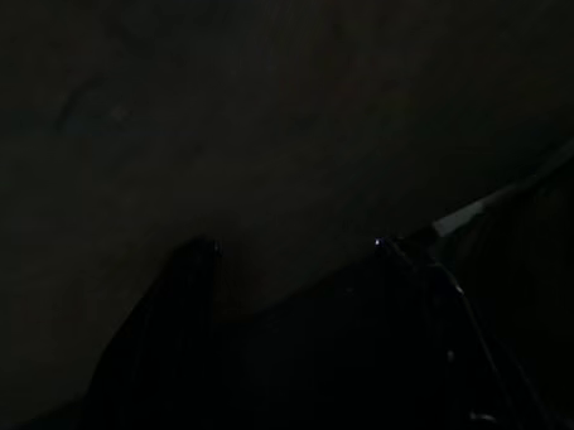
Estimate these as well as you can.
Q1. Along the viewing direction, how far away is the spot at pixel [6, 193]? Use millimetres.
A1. 222

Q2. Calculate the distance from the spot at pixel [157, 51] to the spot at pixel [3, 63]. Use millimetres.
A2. 56

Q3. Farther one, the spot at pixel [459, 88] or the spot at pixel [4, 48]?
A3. spot at pixel [459, 88]

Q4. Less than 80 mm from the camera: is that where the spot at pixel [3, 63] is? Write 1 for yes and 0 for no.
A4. 0

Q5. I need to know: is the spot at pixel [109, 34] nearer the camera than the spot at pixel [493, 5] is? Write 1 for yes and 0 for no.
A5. 1

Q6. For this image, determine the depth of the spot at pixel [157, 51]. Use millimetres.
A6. 196

